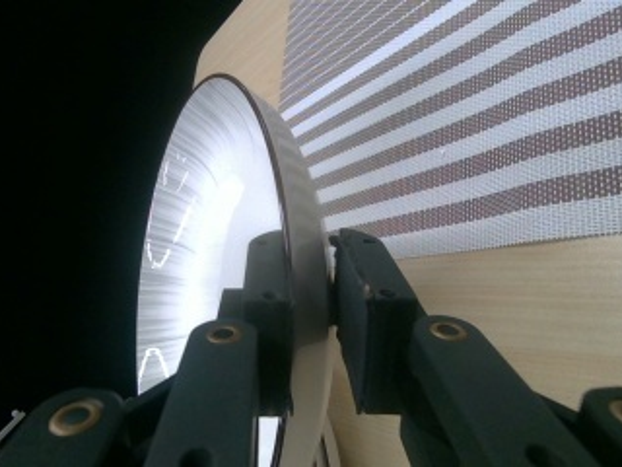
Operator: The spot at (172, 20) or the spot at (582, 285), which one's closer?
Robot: The spot at (582, 285)
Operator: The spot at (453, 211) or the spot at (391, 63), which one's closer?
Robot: The spot at (453, 211)
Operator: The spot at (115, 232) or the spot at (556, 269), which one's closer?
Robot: The spot at (556, 269)
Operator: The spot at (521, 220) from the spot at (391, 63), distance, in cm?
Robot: 14.5 centimetres
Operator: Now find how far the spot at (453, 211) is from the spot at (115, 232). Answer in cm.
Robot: 119.6 centimetres
